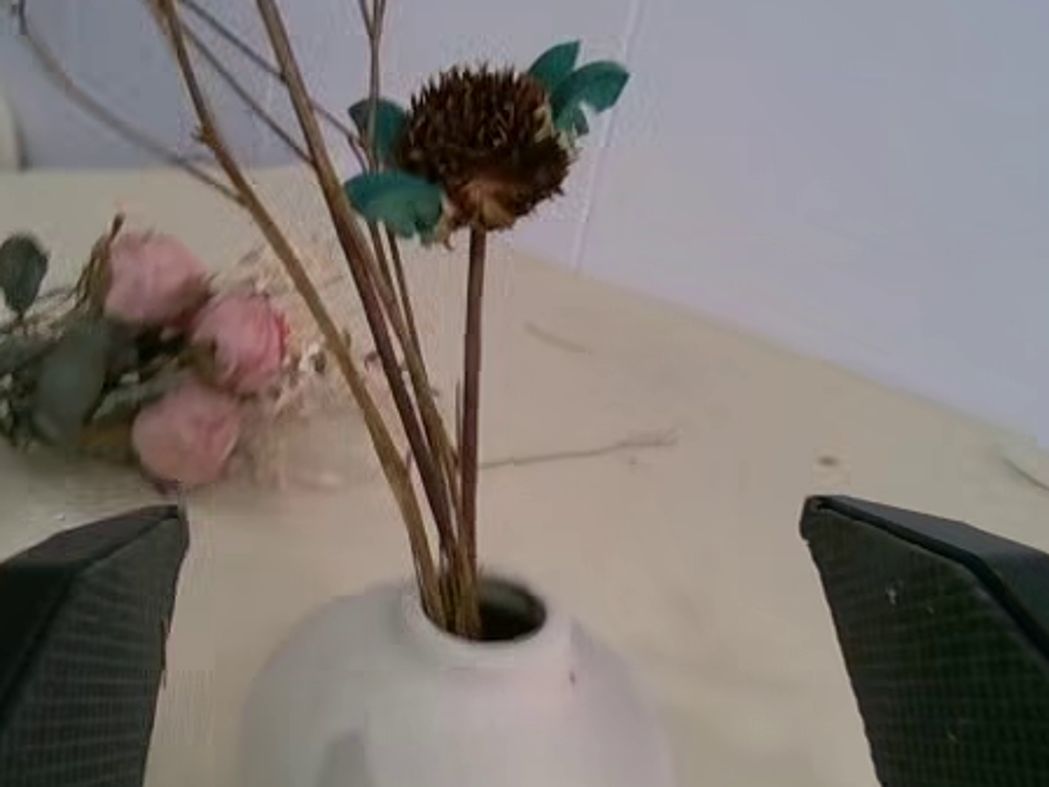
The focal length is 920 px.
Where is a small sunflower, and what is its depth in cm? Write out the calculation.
Pixel: (477, 138)
Edge pixels: (431, 82), (539, 204)
Size in pixels = √((539 − 431)² + (204 − 82)²) = 163 px
Real size ≈ 2.3 cm
Depth = focal length × real size ÷ size in pixels = 920 × 2.3 ÷ 163 = 13.0 cm
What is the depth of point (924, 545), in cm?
8.1
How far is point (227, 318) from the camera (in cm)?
30.3
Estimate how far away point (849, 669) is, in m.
0.10
